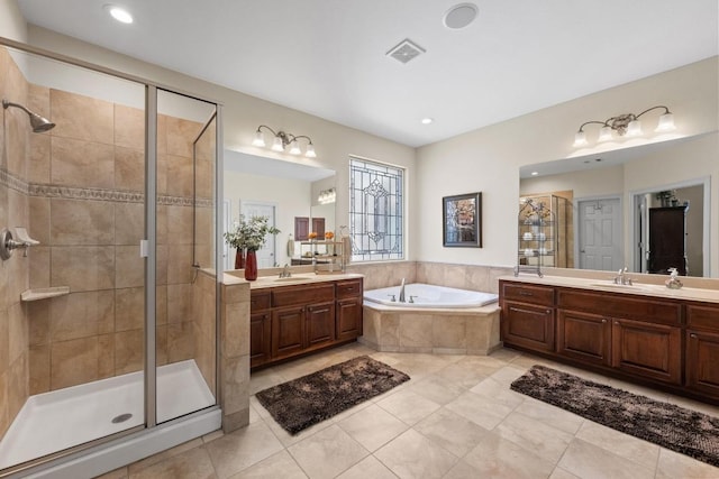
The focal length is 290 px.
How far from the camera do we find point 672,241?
108 inches

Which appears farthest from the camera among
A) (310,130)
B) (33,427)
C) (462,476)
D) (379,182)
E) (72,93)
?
(379,182)

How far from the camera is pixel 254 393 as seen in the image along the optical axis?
2389 millimetres

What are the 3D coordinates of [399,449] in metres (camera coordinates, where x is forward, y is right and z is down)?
(1.76, 0.24, 1.27)

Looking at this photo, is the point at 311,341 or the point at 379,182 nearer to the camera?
the point at 311,341

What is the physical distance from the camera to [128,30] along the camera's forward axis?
2195 millimetres

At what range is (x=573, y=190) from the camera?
329cm

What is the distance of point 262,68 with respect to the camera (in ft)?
8.80

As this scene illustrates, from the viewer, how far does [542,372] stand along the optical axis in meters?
2.73

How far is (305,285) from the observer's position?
304 centimetres

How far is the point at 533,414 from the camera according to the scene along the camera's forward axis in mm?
2094

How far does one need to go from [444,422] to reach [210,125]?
2.82m

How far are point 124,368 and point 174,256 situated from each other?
3.26 feet

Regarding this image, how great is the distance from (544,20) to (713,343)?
269cm

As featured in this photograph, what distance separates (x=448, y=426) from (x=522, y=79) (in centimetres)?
311

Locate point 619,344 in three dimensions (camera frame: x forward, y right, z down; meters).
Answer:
(2.58, 2.30, 0.94)

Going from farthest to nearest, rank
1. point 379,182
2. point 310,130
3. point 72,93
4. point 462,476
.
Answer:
point 379,182
point 310,130
point 72,93
point 462,476

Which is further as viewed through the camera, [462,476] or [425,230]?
[425,230]

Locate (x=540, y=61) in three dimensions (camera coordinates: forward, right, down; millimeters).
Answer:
(2533, 1577, -1552)

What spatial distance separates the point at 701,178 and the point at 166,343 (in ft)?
16.5

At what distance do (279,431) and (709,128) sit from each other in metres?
4.25

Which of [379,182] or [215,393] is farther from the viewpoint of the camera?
[379,182]

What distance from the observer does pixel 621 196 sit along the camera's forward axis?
9.89 ft
